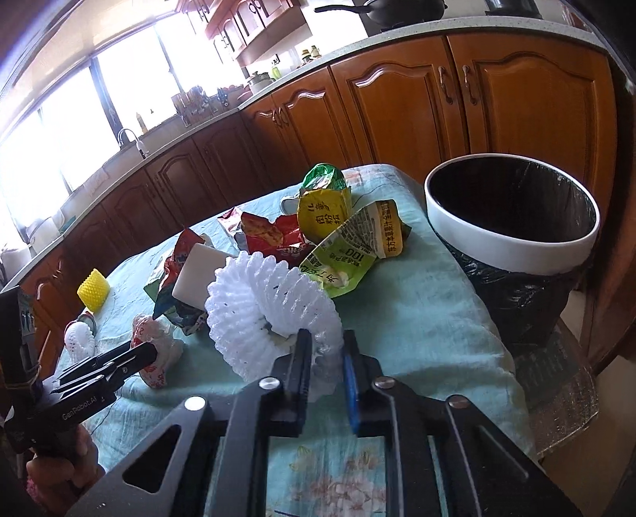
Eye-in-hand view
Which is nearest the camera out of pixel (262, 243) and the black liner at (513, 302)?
black liner at (513, 302)
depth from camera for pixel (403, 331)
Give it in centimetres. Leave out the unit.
13.7
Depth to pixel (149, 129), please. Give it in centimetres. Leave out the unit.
124.5
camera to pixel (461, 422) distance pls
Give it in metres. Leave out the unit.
0.055
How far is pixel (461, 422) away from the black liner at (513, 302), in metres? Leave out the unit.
0.132
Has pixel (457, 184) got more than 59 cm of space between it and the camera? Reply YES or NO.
NO
